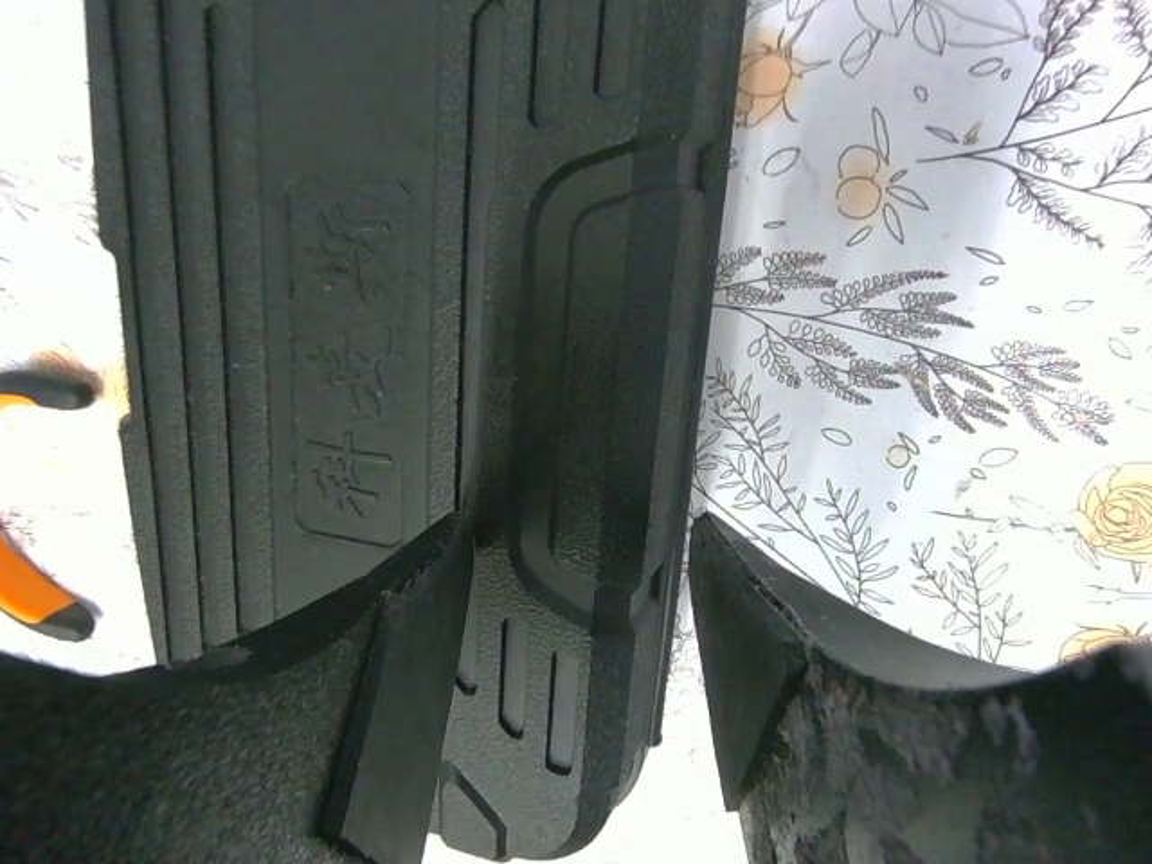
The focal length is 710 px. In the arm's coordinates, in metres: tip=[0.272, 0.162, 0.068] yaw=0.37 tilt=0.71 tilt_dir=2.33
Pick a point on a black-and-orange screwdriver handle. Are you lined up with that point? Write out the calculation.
Black-and-orange screwdriver handle: at (33, 598)
Spot straight below the gripper: (579, 528)
Offset right in the picture ≈ -0.256 m
Offset up in the picture ≈ -0.078 m
Picture right, in the arm's axes = (cos(yaw), sin(yaw)) = (cos(0.37), sin(0.37)) = (0.932, 0.362)
Picture up, in the arm's axes = (-sin(yaw), cos(yaw)) = (-0.362, 0.932)
Move = offset right · picture right + offset up · picture up = -0.256 · (0.932, 0.362) + (-0.078) · (-0.362, 0.932) = (-0.210, -0.165) m
Goal = tip + move = (0.272, 0.162) + (-0.210, -0.165) = (0.062, -0.003) m
Length of the move = √((-0.210)² + (-0.165)²) = 0.267 m
Lined up (within 0.02 m)? 0.267 ≥ 0.02, so no
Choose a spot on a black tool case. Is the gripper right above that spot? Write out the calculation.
Black tool case: at (409, 233)
Spot straight below the gripper: (579, 528)
Offset right in the picture ≈ -0.037 m
Offset up in the picture ≈ 0.060 m
Picture right, in the arm's axes = (cos(yaw), sin(yaw)) = (cos(0.37), sin(0.37)) = (0.932, 0.362)
Picture up, in the arm's axes = (-sin(yaw), cos(yaw)) = (-0.362, 0.932)
Move = offset right · picture right + offset up · picture up = -0.037 · (0.932, 0.362) + 0.060 · (-0.362, 0.932) = (-0.056, 0.043) m
Goal = tip + move = (0.272, 0.162) + (-0.056, 0.043) = (0.216, 0.205) m
Length of the move = √((-0.056)² + 0.043²) = 0.071 m
Lined up (within 0.02 m)? 0.071 ≥ 0.02, so no
